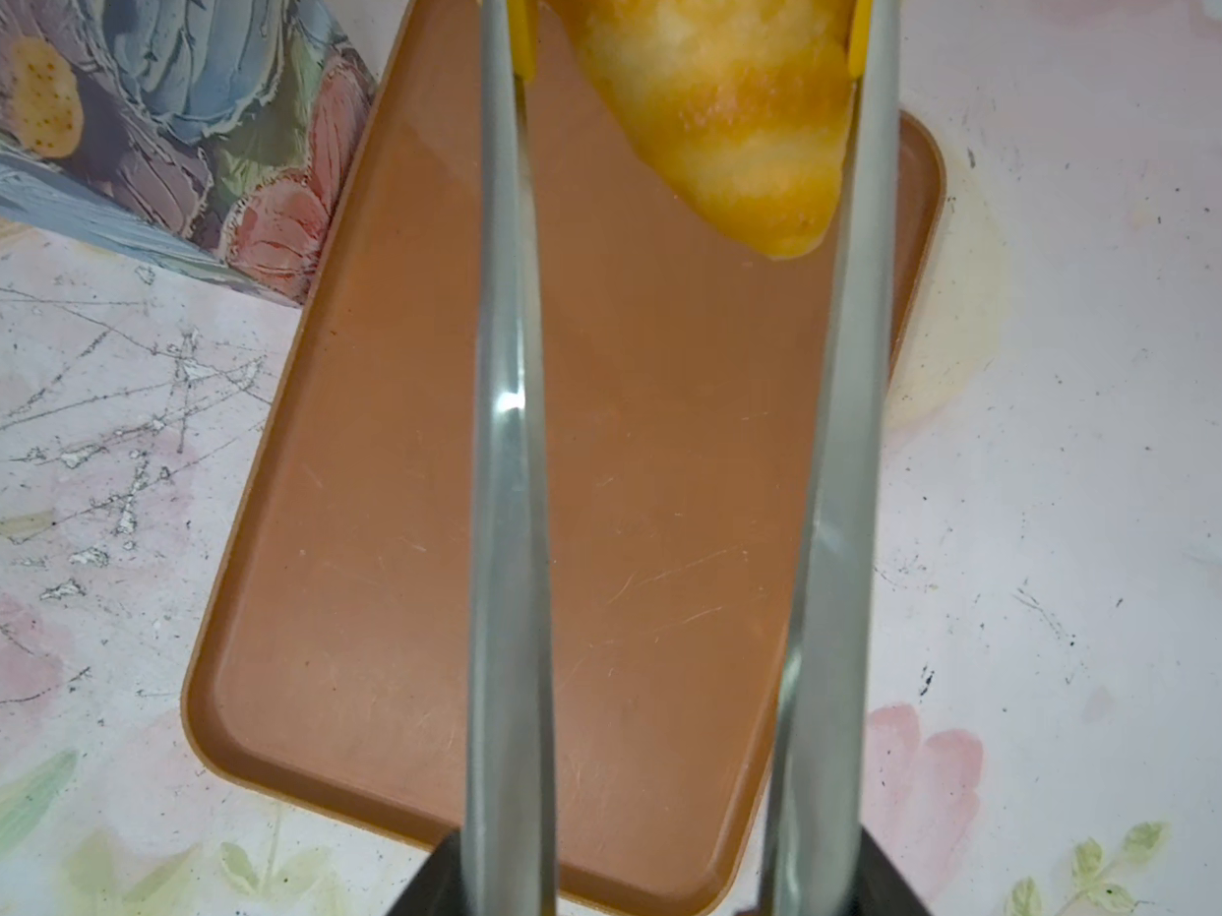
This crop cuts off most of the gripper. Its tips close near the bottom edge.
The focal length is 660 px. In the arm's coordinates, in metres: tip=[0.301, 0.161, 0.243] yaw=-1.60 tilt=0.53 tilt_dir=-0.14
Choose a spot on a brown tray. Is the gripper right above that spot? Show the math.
Brown tray: at (631, 573)
Going straight down, the gripper lands at: (620, 631)
Gap right in the image ~ 0.005 m
Gap up in the image ~ 0.025 m
Image right, in the arm's axes = (cos(yaw), sin(yaw)) = (cos(-1.60), sin(-1.60)) = (-0.029, -1.000)
Image up, in the arm's axes = (-sin(yaw), cos(yaw)) = (1.000, -0.029)
Move = gap right * image right + gap up * image up = 0.005 * (-0.029, -1.000) + 0.025 * (1.000, -0.029) = (0.025, -0.006) m
New position = tip + move = (0.301, 0.161) + (0.025, -0.006) = (0.326, 0.155) m
Length of the move = sqrt(0.025**2 + (-0.006)**2) = 0.026 m
Lined up (within 0.02 m)? 0.026 >= 0.02, so no
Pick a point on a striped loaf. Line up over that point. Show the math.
Striped loaf: at (718, 61)
Going straight down, the gripper lands at: (620, 631)
Gap right in the image ~ 0.010 m
Gap up in the image ~ 0.109 m
Image right, in the arm's axes = (cos(yaw), sin(yaw)) = (cos(-1.60), sin(-1.60)) = (-0.029, -1.000)
Image up, in the arm's axes = (-sin(yaw), cos(yaw)) = (1.000, -0.029)
Move = gap right * image right + gap up * image up = 0.010 * (-0.029, -1.000) + 0.109 * (1.000, -0.029) = (0.109, -0.013) m
New position = tip + move = (0.301, 0.161) + (0.109, -0.013) = (0.410, 0.148) m
Length of the move = sqrt(0.109**2 + (-0.013)**2) = 0.110 m
Already lined up (within 0.02 m)? 0.110 >= 0.02, so no
